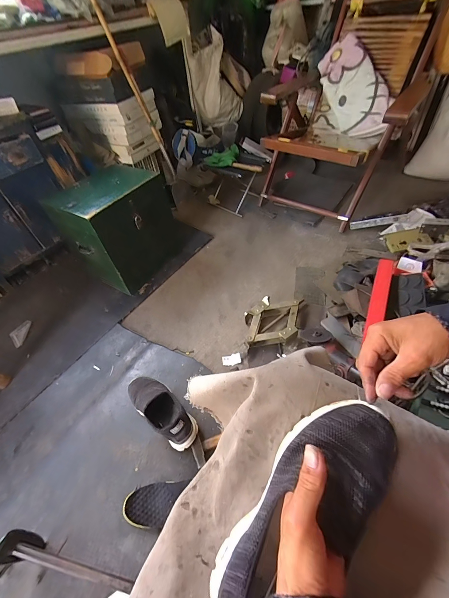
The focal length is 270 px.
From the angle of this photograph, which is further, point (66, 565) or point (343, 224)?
point (343, 224)

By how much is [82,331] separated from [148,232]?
0.468 meters

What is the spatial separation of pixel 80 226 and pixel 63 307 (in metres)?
0.373

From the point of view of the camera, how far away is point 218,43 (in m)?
1.034

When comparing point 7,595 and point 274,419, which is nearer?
point 274,419

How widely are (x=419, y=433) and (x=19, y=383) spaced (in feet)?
3.429

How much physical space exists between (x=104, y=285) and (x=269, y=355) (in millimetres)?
741

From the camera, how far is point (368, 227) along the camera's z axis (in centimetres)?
109.4

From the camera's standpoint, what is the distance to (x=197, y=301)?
1.055 meters

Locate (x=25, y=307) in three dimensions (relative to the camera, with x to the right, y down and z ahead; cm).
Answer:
(-79.4, 3.5, 106.0)

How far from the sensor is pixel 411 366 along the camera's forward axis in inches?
11.57

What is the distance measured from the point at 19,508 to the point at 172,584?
1.855 ft

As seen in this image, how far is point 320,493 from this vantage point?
231 millimetres

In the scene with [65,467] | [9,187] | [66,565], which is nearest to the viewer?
[66,565]

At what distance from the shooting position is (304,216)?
1219mm

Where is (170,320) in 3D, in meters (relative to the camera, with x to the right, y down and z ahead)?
(-0.203, 0.081, 1.000)

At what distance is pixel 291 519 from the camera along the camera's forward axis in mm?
222

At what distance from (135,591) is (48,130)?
1287 millimetres

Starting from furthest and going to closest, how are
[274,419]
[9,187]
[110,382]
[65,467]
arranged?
[9,187] → [110,382] → [65,467] → [274,419]

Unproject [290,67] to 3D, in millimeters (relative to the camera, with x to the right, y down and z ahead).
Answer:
(257, -907, 1038)

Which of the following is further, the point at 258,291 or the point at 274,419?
the point at 258,291

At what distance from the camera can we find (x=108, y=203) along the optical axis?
0.856 meters

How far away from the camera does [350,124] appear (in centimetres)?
97.0
